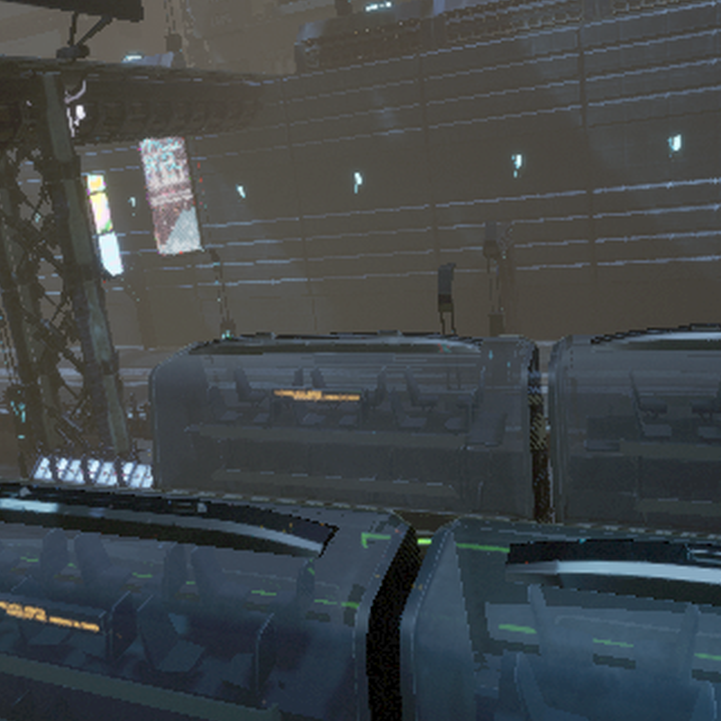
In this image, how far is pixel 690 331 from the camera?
12.7 meters

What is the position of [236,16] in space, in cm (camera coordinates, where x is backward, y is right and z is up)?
(-4042, -738, 2057)

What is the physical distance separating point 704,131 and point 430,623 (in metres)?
24.1

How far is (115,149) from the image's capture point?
3327 centimetres

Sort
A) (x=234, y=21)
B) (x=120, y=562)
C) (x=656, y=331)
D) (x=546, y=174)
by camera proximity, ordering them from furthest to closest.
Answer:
1. (x=234, y=21)
2. (x=546, y=174)
3. (x=656, y=331)
4. (x=120, y=562)

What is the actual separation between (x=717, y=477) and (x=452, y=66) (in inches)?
747

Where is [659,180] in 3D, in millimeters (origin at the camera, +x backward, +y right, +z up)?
(-27103, 10966, 6819)

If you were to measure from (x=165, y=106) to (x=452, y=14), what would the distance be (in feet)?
39.5

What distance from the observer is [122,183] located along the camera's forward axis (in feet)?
110

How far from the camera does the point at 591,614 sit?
13795mm

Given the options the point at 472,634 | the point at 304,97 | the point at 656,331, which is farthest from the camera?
the point at 304,97

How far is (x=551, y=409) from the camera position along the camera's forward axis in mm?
12853

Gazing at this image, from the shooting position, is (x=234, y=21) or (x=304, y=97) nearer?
(x=304, y=97)

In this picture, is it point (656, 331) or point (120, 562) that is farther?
point (656, 331)

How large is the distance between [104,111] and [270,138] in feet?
37.3

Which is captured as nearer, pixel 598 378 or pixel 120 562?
pixel 120 562

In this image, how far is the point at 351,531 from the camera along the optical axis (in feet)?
48.2

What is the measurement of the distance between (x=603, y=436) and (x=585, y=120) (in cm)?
1728

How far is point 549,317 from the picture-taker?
29.9m

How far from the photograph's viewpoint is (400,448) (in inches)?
656

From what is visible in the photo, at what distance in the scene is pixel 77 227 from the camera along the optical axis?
794 inches

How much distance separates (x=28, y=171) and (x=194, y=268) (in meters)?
10.6

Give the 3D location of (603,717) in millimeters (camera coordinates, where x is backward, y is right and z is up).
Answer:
(-8069, 2452, -3612)
